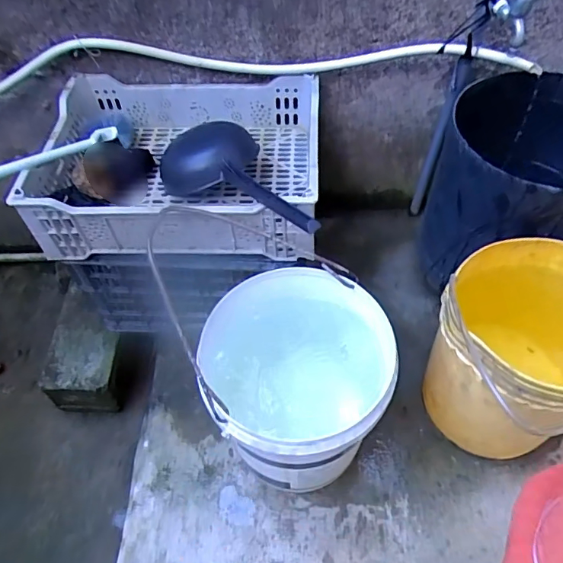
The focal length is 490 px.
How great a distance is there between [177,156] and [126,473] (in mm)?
805

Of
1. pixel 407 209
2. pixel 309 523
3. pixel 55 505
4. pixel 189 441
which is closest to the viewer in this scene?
pixel 309 523

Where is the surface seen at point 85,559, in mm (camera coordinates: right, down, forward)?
(-452, 642, 1117)

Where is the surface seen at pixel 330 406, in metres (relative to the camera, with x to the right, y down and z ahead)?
(0.080, 0.205, 0.799)

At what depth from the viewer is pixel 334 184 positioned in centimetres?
129.3

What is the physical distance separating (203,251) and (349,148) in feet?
1.664

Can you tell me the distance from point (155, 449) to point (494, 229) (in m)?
0.814

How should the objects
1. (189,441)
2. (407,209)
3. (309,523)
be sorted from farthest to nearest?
(407,209)
(189,441)
(309,523)

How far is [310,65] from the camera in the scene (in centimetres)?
100.5

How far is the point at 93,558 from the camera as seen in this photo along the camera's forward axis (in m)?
1.120

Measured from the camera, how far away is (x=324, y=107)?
3.611 feet

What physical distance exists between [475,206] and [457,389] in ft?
1.119

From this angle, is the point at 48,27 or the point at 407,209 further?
the point at 407,209

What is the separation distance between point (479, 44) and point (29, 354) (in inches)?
53.60

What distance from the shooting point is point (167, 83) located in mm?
1076

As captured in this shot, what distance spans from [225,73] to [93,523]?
1081mm

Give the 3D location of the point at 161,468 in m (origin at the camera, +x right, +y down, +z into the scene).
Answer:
(-0.250, 0.389, 1.010)

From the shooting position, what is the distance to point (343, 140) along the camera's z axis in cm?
119.9

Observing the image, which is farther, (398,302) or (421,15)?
(398,302)

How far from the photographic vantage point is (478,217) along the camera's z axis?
36.22 inches

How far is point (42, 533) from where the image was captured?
44.51 inches

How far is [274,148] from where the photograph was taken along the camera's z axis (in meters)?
1.097

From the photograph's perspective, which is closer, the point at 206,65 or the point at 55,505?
the point at 206,65
